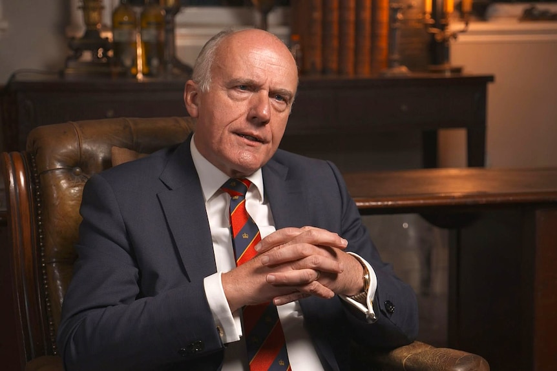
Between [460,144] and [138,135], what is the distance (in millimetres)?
3580

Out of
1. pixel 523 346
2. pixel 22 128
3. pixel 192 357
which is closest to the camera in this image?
pixel 192 357

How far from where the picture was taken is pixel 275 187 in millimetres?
1808

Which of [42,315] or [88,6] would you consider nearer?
[42,315]

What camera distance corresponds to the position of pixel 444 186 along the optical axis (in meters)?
2.49

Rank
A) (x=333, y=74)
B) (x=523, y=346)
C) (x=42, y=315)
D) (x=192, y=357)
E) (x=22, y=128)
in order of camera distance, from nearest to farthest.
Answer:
(x=192, y=357), (x=42, y=315), (x=523, y=346), (x=22, y=128), (x=333, y=74)

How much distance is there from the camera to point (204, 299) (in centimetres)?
148

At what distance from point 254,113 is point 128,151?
16.1 inches

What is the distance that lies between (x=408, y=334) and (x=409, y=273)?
256cm

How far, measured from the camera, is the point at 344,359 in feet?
5.77

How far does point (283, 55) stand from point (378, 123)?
8.28 feet

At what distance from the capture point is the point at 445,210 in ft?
7.63

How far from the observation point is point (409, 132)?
5.18m

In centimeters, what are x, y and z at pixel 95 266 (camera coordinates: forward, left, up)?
(156, 39, -17)

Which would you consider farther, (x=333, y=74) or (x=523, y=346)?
(x=333, y=74)

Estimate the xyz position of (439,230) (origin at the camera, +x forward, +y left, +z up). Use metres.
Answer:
(4.76, -1.05, -0.30)

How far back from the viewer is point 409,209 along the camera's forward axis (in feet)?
7.55

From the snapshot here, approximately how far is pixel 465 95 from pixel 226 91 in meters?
2.81

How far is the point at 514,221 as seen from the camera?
246 centimetres

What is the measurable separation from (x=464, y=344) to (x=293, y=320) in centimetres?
133

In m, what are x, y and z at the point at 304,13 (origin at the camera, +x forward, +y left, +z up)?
(4.56, -0.16, 1.08)

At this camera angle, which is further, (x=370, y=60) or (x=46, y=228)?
(x=370, y=60)

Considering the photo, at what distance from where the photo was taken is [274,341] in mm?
1641
